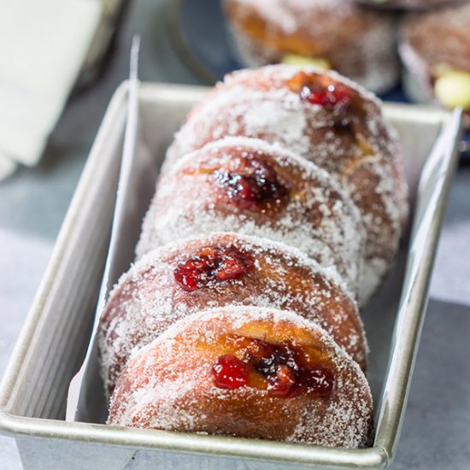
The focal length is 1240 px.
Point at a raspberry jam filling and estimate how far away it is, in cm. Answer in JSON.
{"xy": [273, 371], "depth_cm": 37.8}
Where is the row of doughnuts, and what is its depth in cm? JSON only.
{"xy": [260, 266], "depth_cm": 41.4}
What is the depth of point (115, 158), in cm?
51.3
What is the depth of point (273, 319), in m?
0.389
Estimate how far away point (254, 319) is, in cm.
38.8
